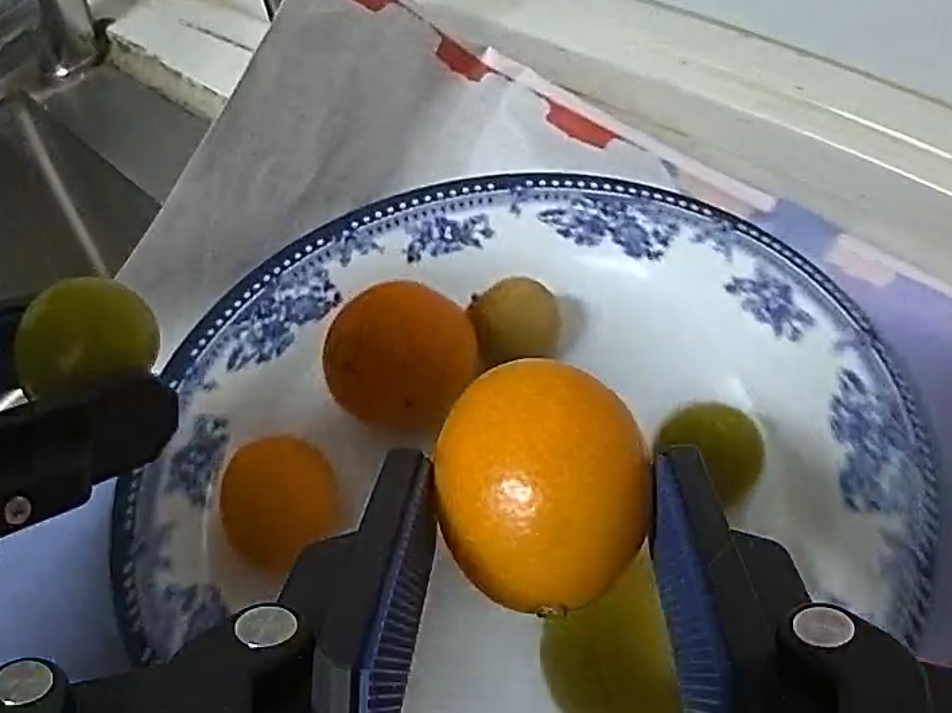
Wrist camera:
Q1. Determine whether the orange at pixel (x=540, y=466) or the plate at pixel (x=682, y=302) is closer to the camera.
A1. the orange

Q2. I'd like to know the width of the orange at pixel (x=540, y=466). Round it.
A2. 3 cm

